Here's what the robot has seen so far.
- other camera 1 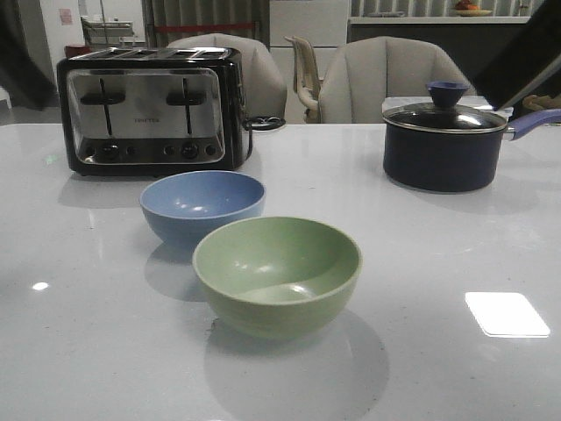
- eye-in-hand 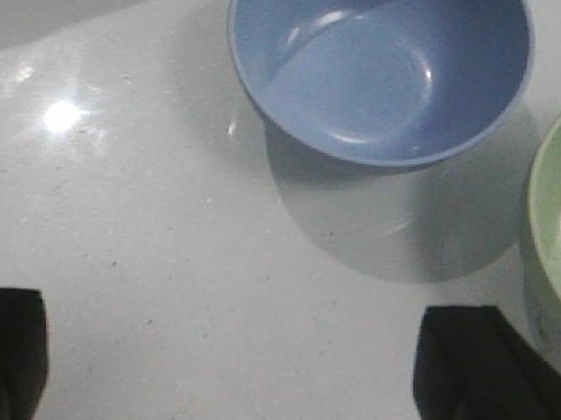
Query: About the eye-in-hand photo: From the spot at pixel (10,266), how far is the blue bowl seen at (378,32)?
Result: 223 mm
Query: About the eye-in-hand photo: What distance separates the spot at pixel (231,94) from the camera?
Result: 345 mm
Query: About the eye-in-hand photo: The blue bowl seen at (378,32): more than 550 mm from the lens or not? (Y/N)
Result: N
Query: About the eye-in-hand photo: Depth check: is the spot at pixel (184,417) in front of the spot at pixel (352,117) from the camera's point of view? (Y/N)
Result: Y
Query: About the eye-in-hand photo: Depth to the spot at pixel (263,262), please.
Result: 317 mm
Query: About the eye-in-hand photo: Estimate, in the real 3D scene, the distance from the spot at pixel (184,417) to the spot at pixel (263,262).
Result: 78 mm
